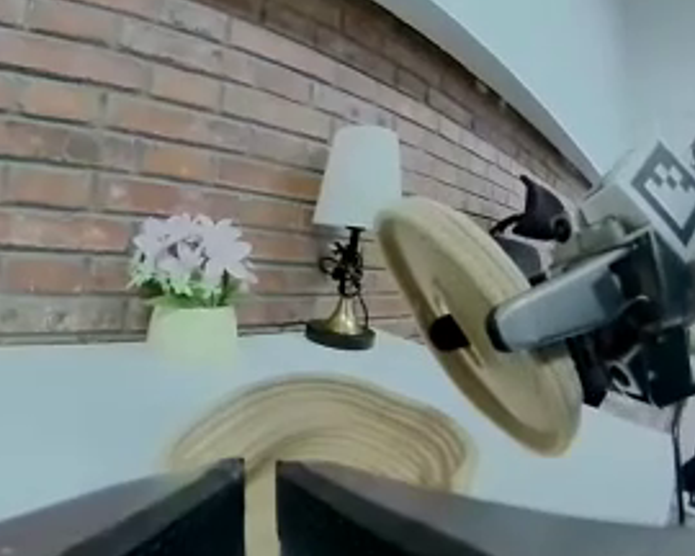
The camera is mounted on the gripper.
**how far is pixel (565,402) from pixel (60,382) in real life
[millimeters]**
464 millimeters.

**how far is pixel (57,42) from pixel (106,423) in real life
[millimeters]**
487 millimeters.

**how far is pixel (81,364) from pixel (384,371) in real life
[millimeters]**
447 millimeters.

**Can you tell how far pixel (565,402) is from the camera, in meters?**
0.221 meters.

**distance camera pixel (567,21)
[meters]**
1.227 meters.

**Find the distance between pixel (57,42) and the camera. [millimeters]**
370 millimeters.

